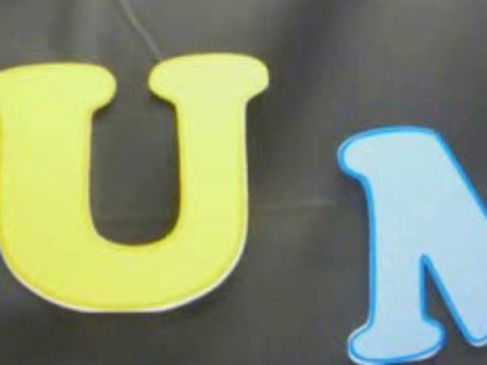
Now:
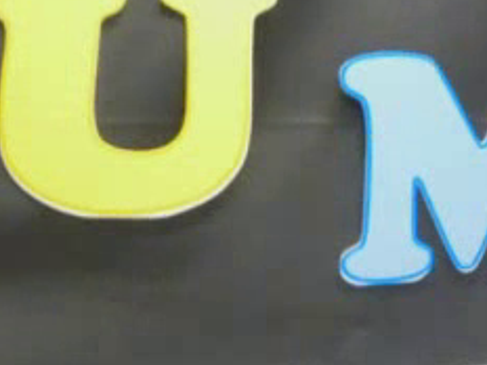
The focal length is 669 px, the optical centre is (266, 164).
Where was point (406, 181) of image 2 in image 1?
[412, 259]
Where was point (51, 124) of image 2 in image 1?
[48, 223]
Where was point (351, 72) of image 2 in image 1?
[350, 151]
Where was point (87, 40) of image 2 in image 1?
[78, 135]
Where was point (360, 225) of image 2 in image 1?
[366, 306]
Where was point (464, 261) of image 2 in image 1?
[477, 334]
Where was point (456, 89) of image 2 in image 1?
[461, 160]
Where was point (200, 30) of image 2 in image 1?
[191, 119]
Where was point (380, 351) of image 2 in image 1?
out of view
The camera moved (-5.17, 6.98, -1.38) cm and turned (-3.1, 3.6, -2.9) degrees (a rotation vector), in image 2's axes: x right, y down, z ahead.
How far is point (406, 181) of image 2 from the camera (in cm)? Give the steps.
Match in image 1: (412, 259)
Lens distortion: too large to triangulate
Estimated depth: about 81.9 cm
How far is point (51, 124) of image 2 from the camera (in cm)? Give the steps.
Match in image 1: (48, 223)
Lens distortion: too large to triangulate
Estimated depth: about 75.0 cm
